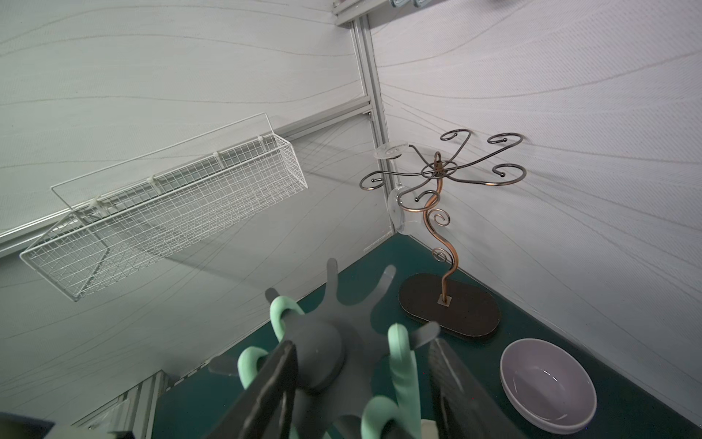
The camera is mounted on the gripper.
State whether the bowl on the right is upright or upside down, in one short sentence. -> The bowl is upright.
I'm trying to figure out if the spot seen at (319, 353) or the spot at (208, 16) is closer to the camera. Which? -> spot seen at (319, 353)
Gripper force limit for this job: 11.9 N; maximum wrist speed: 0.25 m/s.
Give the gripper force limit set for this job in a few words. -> 11.9 N
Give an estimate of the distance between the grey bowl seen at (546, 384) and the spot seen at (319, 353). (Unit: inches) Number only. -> 18.8
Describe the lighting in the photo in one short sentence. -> The lighting is fairly dim and soft.
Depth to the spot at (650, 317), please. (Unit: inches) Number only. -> 13.6
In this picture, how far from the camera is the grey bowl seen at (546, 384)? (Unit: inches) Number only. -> 15.7
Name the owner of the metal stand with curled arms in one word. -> Unknown
